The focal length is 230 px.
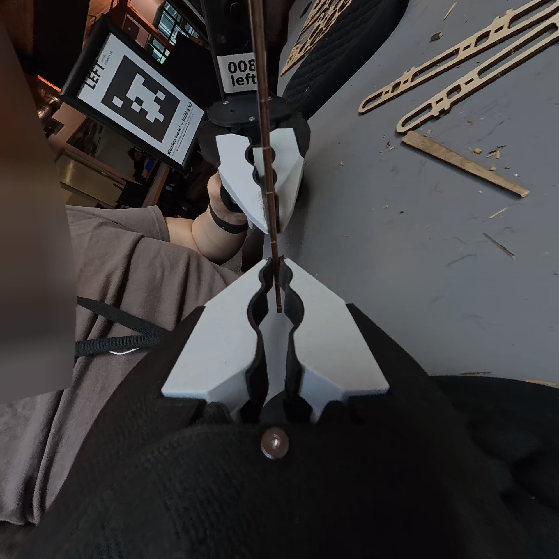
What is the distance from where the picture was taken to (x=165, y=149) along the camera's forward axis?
700mm

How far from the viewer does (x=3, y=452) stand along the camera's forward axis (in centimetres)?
19.4

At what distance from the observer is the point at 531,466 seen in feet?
0.227

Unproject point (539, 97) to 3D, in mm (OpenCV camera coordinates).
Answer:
(132, -93, 119)

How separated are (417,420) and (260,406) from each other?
0.485 ft

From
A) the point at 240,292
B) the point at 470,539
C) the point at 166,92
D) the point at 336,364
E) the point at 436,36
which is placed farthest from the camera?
the point at 166,92

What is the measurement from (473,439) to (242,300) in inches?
3.75

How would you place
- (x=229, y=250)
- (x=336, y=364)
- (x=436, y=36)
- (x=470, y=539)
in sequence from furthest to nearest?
(x=229, y=250), (x=436, y=36), (x=336, y=364), (x=470, y=539)

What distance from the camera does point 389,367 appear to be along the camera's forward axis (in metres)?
0.070

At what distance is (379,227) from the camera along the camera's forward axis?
0.537 feet

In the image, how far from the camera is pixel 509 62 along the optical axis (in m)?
0.134

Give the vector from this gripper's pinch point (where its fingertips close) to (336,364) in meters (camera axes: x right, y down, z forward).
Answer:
(0.019, 0.039, -0.082)

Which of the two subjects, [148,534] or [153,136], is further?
[153,136]

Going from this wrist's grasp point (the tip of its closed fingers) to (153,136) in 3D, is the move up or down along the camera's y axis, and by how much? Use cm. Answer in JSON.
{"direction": "up", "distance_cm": 39.9}

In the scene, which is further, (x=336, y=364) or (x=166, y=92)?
(x=166, y=92)

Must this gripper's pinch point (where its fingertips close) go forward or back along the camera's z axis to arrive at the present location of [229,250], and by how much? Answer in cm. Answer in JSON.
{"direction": "forward", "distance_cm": 25.2}

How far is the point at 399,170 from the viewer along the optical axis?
0.555 ft

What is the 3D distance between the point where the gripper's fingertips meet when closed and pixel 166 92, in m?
0.824

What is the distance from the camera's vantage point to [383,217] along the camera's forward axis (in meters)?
0.164

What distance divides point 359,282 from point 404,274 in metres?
0.029

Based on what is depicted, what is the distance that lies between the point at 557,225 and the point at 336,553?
5.48 inches

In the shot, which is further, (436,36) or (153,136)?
(153,136)

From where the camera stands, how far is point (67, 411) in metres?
0.214

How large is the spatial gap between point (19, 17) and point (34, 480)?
6590 millimetres

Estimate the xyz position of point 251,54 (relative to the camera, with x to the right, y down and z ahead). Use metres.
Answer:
(-0.022, -0.180, 0.187)

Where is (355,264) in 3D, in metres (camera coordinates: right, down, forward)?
(0.054, -0.011, 0.169)

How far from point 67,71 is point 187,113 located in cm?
596.1
